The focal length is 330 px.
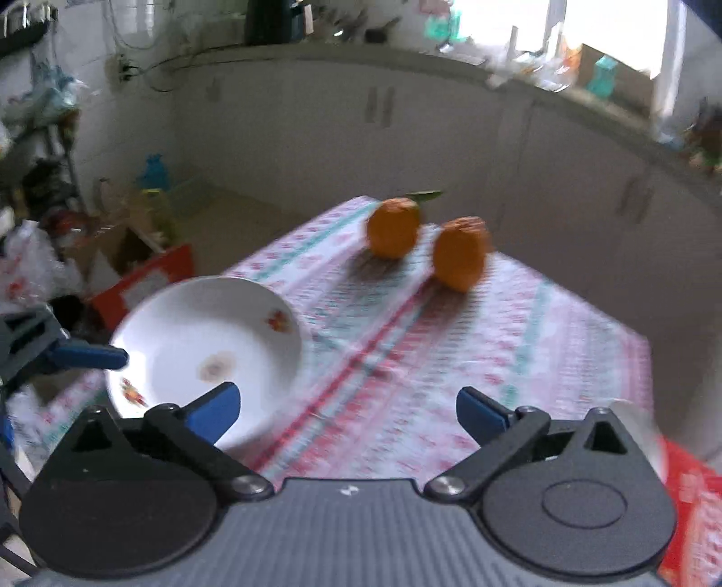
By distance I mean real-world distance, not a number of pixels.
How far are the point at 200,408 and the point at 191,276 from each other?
860 millimetres

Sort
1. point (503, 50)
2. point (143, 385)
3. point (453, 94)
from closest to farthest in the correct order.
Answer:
1. point (143, 385)
2. point (453, 94)
3. point (503, 50)

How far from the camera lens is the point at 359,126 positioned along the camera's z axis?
100.6 cm

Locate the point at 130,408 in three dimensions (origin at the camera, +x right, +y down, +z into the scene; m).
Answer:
(-0.176, 0.080, 0.221)

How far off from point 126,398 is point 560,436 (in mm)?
288

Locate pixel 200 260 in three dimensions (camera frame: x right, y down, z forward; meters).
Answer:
(-0.618, -0.201, 1.291)

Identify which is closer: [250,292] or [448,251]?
[250,292]

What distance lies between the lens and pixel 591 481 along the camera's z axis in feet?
0.153

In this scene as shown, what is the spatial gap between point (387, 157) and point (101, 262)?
95.3cm

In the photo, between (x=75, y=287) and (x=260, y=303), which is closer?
(x=260, y=303)

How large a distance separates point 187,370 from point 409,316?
24.0 centimetres

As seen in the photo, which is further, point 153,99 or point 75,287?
point 153,99

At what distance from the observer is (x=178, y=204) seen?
4.871 feet

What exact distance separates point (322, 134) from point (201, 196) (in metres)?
0.853

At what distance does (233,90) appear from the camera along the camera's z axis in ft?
3.774

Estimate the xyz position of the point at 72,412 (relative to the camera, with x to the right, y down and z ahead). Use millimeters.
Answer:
(-270, 101, 234)

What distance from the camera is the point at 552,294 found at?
1.431ft

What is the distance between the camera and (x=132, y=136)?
4.087ft

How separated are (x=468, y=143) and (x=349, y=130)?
1.335ft

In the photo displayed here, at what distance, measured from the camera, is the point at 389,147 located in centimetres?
100.3

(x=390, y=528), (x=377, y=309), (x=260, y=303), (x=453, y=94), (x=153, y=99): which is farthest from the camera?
(x=153, y=99)

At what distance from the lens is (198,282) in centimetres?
31.5

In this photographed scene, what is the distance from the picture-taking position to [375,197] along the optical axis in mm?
1144
